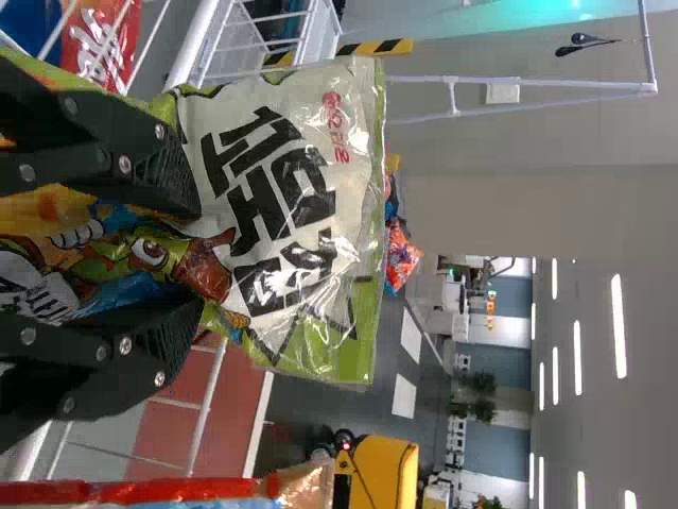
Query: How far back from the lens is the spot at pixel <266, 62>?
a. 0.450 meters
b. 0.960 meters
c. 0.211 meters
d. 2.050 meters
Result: d.
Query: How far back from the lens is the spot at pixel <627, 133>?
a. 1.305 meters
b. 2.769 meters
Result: a.
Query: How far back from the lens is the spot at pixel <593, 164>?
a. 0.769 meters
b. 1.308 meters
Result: b.
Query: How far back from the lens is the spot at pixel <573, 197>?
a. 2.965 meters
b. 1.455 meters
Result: b.
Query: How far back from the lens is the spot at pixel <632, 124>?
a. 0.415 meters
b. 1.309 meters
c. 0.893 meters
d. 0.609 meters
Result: b.
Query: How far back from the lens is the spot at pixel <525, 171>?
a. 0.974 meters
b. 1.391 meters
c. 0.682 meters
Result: b.
